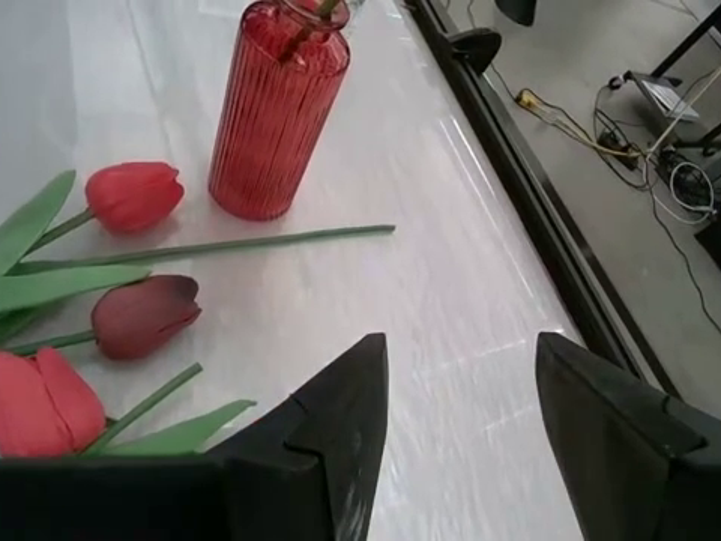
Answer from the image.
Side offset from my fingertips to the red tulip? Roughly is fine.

0.15 metres to the left.

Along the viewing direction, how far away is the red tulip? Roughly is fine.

0.24 metres.

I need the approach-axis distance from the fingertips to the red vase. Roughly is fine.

0.15 metres.

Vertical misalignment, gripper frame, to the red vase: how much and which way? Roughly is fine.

0.05 metres up.

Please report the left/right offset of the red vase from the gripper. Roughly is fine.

0.08 metres to the left.

